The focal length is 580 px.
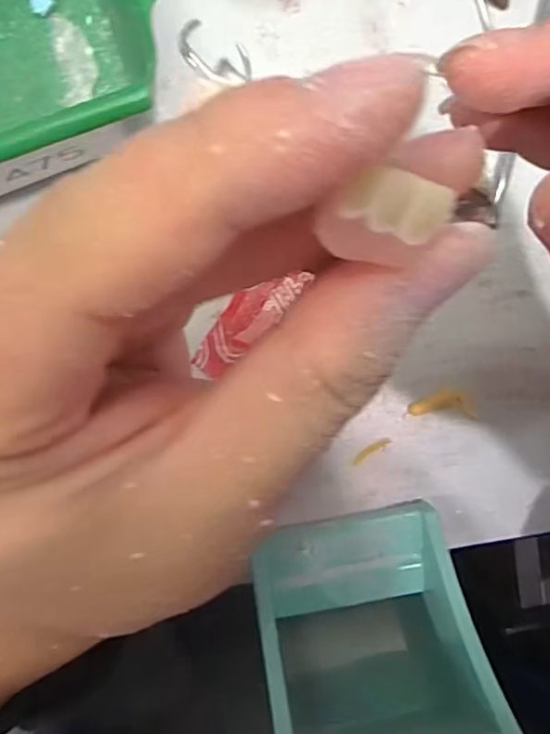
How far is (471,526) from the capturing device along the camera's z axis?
0.806 feet

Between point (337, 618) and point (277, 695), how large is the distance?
114 mm

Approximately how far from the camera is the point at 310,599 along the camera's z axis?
23.1cm

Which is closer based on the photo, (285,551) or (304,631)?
(285,551)

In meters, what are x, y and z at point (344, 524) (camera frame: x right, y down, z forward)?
(0.027, 0.062, 0.231)

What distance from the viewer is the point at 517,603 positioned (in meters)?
0.375

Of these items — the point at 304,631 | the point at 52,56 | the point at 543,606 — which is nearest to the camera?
the point at 52,56

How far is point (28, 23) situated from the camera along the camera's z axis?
211mm

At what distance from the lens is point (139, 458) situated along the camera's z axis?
0.298ft

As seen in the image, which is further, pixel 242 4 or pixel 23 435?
pixel 242 4

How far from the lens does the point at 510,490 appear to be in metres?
0.247

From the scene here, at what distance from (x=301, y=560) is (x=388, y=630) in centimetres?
10.8

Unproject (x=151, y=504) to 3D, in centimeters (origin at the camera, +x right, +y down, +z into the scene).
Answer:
(-2.0, 2.2, 9.2)

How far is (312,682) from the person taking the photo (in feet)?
0.969

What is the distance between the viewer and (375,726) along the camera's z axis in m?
0.286

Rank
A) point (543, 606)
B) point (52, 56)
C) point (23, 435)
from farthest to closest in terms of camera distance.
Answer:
point (543, 606)
point (52, 56)
point (23, 435)

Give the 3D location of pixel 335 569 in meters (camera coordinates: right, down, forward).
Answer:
(0.024, 0.080, 0.232)

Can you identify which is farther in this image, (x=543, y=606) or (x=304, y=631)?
(x=543, y=606)

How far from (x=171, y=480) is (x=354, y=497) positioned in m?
0.158

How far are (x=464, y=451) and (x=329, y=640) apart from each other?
0.133 metres

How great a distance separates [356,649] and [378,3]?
0.299 m

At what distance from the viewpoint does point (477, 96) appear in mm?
99

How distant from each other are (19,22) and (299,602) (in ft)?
0.812
